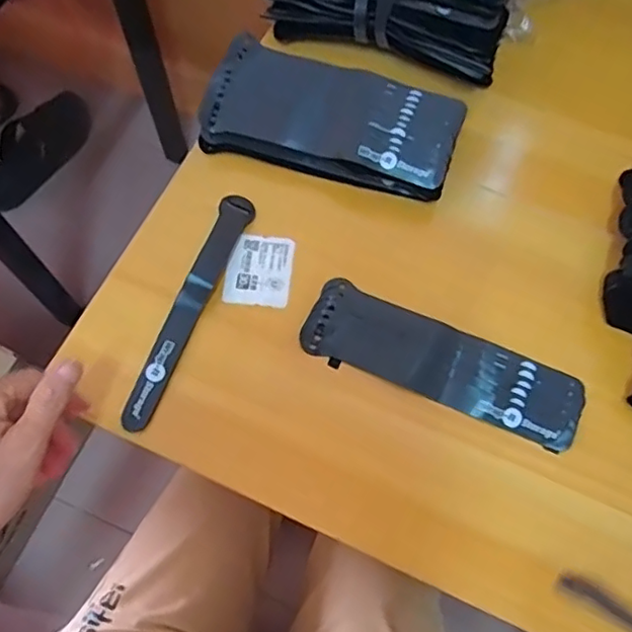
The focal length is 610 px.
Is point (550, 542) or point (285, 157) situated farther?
point (285, 157)

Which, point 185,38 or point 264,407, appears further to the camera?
point 185,38

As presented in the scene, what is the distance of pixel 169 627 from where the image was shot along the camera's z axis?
456 millimetres

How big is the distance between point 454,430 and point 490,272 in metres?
0.133

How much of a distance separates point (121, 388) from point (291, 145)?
0.229m

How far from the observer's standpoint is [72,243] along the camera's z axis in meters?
1.069

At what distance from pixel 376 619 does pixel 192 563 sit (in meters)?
0.145

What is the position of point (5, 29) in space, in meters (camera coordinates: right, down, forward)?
(-0.579, -0.534, 1.142)

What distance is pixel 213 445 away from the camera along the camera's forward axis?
42.7 cm

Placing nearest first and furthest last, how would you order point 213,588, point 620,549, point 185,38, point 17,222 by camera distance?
point 620,549, point 213,588, point 185,38, point 17,222

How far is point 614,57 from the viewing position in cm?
60.4

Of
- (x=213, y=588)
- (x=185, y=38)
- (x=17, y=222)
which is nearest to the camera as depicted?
(x=213, y=588)

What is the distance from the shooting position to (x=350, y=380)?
0.443 meters

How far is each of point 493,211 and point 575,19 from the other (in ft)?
0.767

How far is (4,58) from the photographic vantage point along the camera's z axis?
1157 mm

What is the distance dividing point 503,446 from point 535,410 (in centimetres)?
3.3

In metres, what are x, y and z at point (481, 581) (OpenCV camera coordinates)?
(0.110, 0.176, 0.405)

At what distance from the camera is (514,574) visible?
40.0cm

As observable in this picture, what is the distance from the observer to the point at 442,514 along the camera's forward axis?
421 mm

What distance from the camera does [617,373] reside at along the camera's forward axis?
44.7 cm

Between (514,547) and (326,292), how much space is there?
0.711 ft

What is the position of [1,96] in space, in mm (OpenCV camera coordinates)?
(-601, -419, 1169)
